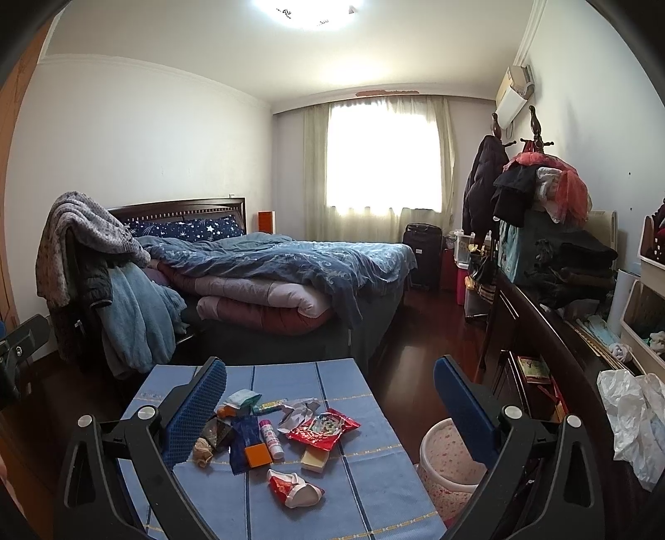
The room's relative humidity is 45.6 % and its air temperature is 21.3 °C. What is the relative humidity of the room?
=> 45.6 %
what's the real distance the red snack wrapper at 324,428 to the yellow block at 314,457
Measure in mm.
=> about 71 mm
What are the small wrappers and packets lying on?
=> They are lying on a blue cloth with dark and yellowish lines.
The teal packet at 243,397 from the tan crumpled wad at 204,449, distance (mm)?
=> about 157 mm
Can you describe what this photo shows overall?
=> A bedroom is seen past two dark gripper jaws, with a cluster of wrappers and small items in front of them. Behind is a bed with rumpled bedding and a bright curtained window. Clothes are piled on a chair-like support at the left and on dark furniture at the right.
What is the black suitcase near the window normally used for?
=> Carrying belongings when travelling
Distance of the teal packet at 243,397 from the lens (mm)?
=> about 466 mm
